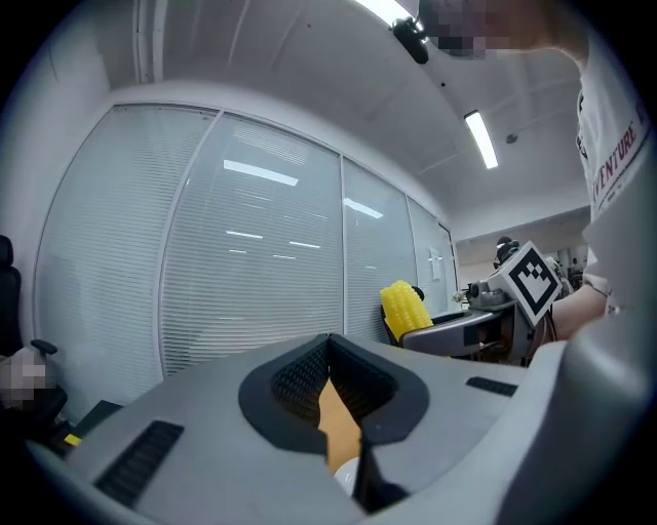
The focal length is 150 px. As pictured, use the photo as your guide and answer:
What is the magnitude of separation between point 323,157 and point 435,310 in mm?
2267

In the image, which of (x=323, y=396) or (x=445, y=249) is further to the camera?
(x=445, y=249)

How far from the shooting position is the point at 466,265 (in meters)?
2.961

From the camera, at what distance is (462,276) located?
3.012 m

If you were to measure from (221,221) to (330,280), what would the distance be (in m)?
0.729

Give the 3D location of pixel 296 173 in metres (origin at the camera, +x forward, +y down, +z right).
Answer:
(1.004, -0.614, -0.228)

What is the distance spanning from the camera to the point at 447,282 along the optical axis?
2223 mm

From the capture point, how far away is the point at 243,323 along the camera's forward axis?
2.286 ft

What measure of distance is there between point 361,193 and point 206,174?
120.4cm

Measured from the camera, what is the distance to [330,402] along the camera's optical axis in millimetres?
394

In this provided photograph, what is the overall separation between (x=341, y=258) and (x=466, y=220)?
134.85 inches

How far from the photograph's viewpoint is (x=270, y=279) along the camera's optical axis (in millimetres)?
810

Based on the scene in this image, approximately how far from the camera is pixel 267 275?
80.5 cm

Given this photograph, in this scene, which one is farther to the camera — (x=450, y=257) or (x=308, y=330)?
(x=450, y=257)

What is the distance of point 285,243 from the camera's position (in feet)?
2.923

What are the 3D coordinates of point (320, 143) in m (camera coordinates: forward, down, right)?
(1.172, -1.034, -0.066)

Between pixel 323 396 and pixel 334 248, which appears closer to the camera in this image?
pixel 323 396

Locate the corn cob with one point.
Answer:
[403,309]
